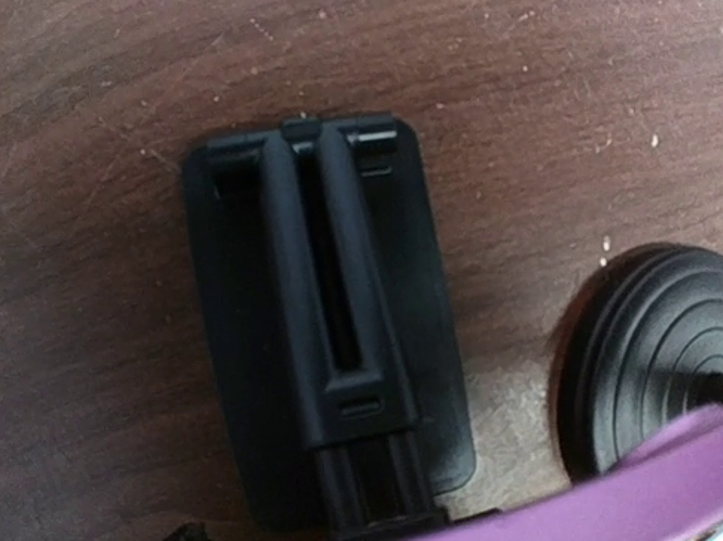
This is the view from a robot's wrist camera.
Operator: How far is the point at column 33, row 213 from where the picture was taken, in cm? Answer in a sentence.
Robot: The camera sees the point at column 33, row 213 at a depth of 13.5 centimetres.
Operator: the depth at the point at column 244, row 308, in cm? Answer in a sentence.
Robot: The estimated depth of the point at column 244, row 308 from the camera is 13.7 centimetres.
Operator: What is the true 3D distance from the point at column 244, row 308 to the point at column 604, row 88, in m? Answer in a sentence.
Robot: The distance separating the point at column 244, row 308 and the point at column 604, row 88 is roughly 0.150 metres.
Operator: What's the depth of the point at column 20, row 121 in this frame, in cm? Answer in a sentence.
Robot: The estimated depth of the point at column 20, row 121 from the camera is 13.6 centimetres.
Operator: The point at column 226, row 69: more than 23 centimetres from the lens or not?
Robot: No.
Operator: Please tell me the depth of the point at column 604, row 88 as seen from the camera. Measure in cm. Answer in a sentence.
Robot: The camera sees the point at column 604, row 88 at a depth of 16.6 centimetres.
